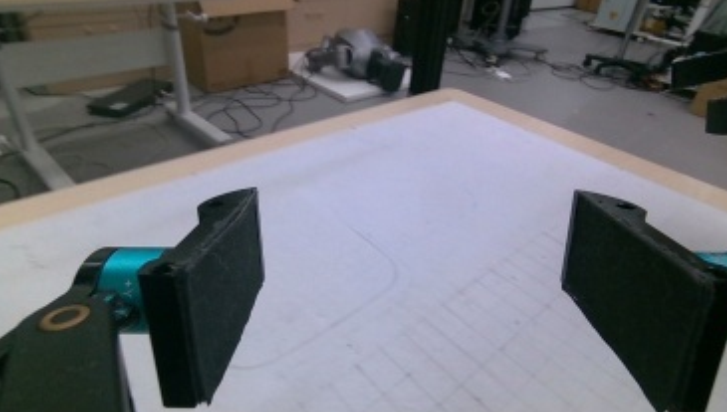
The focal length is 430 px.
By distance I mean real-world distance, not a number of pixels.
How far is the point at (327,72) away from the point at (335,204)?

2.35 meters

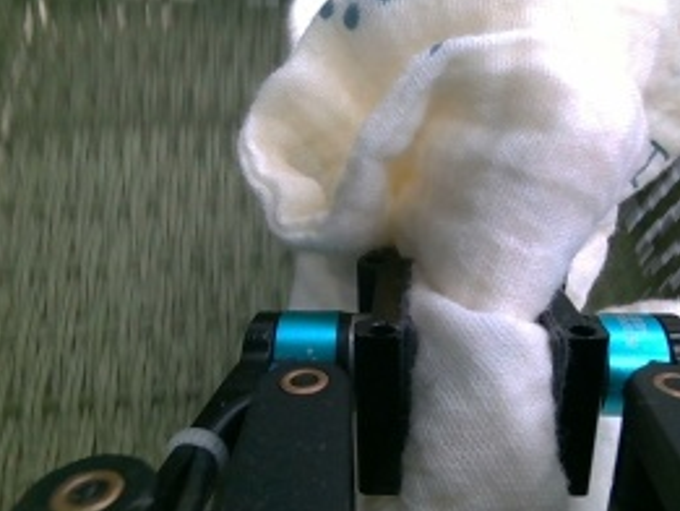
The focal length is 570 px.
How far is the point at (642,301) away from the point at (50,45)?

0.27 meters

